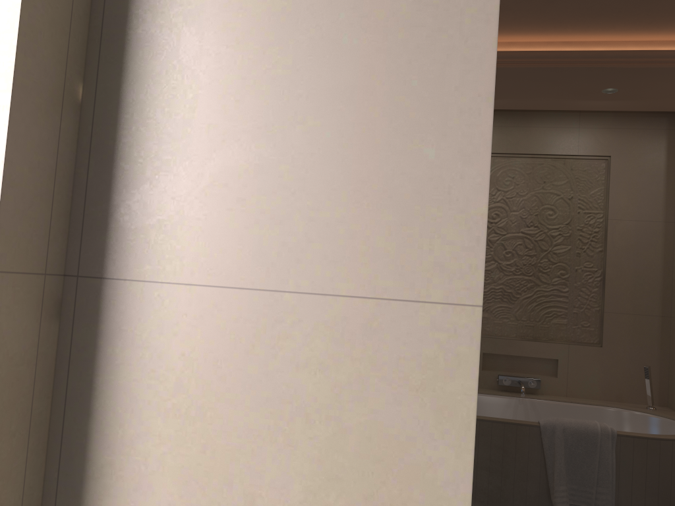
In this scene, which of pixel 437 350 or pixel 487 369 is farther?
pixel 487 369

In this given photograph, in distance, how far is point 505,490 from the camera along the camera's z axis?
3.04m

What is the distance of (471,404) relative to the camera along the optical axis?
1.94 feet

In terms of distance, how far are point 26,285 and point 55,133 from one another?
0.57 feet

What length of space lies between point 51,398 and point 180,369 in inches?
6.4

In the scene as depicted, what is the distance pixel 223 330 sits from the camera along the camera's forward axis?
0.65 metres

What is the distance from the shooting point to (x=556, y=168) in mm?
4152

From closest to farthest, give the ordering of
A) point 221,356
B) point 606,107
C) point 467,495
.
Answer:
point 467,495 → point 221,356 → point 606,107

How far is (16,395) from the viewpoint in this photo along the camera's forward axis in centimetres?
62

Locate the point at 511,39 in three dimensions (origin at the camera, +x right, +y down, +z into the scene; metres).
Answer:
(0.99, -1.21, 3.32)

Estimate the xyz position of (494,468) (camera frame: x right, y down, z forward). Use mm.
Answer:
(819, 1126, 3059)

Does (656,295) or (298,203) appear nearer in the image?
(298,203)

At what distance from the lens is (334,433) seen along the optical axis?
2.02 feet

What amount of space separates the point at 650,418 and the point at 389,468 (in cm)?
366

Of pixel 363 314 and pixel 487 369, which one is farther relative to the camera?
pixel 487 369

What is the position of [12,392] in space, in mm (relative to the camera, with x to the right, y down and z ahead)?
(-342, 147, 615)

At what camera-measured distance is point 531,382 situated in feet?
13.1

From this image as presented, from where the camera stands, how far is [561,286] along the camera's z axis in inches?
161

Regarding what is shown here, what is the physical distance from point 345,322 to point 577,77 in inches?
130

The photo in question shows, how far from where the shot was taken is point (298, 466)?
2.04 ft

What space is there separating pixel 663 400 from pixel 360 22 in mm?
4089

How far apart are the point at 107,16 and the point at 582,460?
301 centimetres

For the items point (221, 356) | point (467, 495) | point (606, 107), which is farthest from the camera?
point (606, 107)
